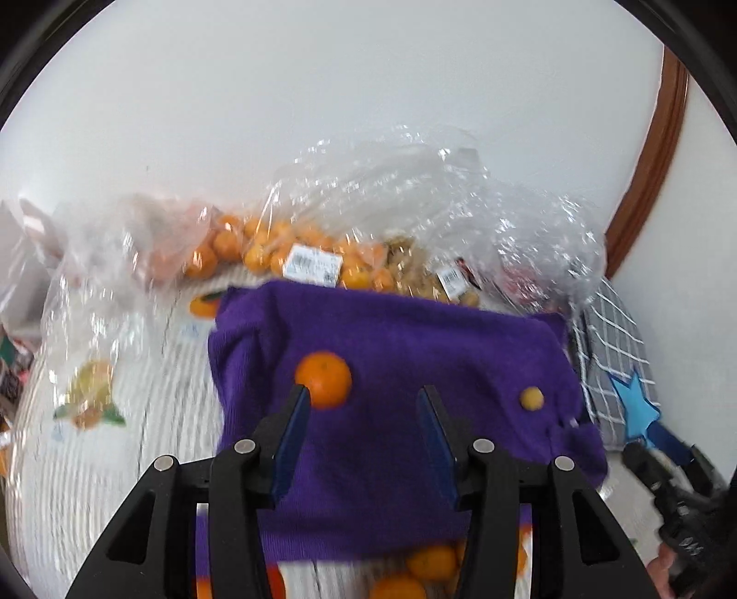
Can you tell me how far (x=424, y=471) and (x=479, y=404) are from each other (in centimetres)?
8.8

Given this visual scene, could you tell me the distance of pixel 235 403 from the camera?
0.160m

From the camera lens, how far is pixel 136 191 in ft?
0.883

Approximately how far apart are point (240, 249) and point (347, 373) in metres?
0.190

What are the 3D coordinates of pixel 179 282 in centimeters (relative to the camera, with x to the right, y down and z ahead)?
(-19.6, -3.9, 25.3)

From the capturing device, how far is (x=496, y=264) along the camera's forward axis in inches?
13.03

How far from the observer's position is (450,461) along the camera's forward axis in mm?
70

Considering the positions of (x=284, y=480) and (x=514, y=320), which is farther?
(x=514, y=320)

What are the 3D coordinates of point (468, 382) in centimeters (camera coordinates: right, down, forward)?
(10.0, 6.0, 25.4)

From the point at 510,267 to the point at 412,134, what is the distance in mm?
208

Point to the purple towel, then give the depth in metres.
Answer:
(396, 415), 0.216 metres

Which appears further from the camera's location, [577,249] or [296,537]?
[577,249]

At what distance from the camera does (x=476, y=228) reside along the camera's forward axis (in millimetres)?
322

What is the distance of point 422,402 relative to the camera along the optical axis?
104 millimetres

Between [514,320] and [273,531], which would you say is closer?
[273,531]

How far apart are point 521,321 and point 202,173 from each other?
0.429 meters

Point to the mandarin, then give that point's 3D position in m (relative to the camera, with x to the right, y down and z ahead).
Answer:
(323,379), at (-0.028, 0.042, 0.192)

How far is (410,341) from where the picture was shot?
0.896 feet

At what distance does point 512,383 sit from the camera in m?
0.266
